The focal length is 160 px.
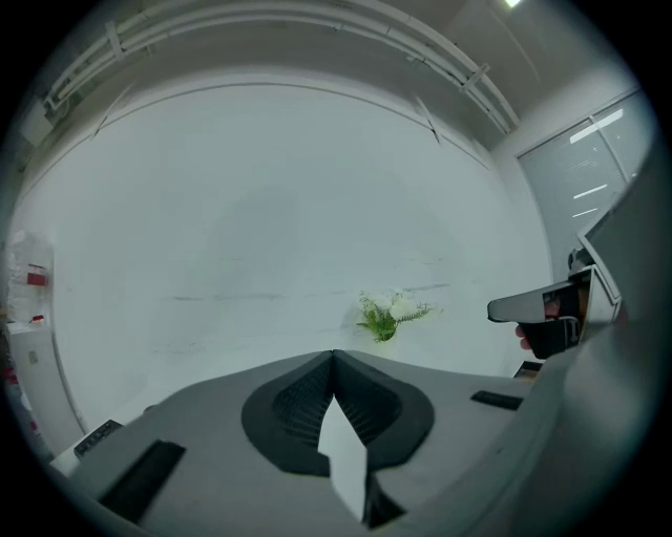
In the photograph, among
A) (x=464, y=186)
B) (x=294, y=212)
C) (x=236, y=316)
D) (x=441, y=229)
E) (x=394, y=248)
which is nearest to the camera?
(x=236, y=316)

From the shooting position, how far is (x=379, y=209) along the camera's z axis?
614 millimetres

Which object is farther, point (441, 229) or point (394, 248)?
point (441, 229)

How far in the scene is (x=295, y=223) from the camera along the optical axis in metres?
0.51

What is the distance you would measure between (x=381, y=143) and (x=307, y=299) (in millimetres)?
878

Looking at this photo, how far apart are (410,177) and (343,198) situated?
428 millimetres

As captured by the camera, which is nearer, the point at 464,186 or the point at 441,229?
the point at 441,229

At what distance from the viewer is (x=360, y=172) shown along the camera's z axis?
62.7cm

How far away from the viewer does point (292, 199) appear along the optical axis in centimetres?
51.9

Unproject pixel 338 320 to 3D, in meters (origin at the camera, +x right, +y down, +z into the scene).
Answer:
(0.001, 0.169, 0.487)

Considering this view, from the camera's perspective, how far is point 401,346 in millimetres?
531

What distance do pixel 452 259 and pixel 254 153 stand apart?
3.329 ft

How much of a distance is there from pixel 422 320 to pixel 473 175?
1.37 meters

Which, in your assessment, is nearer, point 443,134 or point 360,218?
point 360,218

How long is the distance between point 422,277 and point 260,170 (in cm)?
76.9

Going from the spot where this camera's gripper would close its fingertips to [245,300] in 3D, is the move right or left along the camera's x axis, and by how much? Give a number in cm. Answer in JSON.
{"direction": "left", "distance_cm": 28.3}

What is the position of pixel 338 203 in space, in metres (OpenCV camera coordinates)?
(0.001, -0.236, 0.565)

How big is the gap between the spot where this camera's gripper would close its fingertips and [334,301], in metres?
0.39

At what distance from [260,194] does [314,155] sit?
287 millimetres

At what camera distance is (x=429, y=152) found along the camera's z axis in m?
0.85

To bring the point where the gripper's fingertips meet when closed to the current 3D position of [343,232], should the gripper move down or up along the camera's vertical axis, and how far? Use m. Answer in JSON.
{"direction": "up", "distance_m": 0.177}

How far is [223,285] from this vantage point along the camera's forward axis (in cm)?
41.2

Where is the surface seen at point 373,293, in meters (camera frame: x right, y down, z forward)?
(0.121, 0.090, 0.538)

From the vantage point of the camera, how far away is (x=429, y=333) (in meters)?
0.58

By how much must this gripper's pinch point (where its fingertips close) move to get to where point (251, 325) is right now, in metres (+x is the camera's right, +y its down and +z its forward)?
(-0.262, 0.118, 0.304)

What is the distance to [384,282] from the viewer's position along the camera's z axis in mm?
558

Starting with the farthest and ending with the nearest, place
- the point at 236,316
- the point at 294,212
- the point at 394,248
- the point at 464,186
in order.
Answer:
1. the point at 464,186
2. the point at 394,248
3. the point at 294,212
4. the point at 236,316
